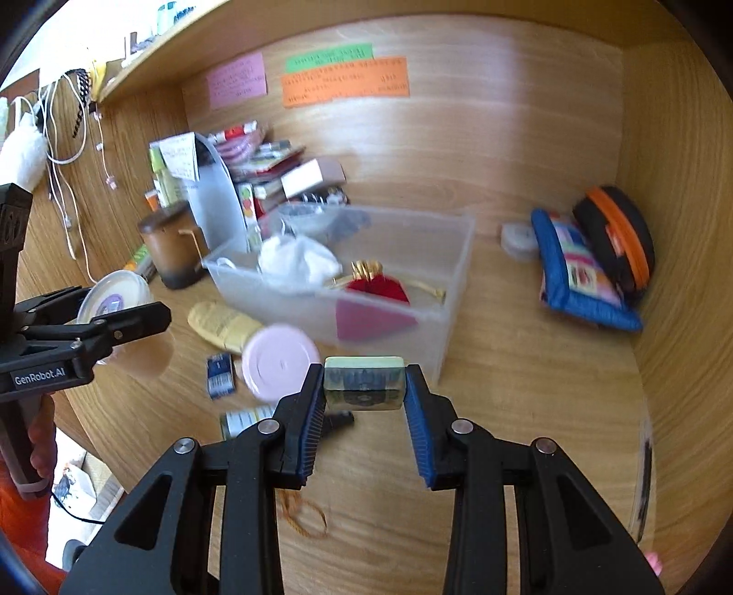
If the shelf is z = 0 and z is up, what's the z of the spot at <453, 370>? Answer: 0 mm.
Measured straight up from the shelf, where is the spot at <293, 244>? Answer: 51 mm.
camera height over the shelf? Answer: 199 mm.
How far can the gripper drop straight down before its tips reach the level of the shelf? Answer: 87 mm.
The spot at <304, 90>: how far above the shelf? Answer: 237 mm.
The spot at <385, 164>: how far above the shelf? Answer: 101 mm.
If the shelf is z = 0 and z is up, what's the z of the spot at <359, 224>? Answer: 52 mm.
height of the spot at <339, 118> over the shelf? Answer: 179 mm.
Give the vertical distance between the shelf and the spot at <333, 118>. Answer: 180 mm.
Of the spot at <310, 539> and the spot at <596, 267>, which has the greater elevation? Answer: The spot at <596, 267>.
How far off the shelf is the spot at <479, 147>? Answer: 139 mm.
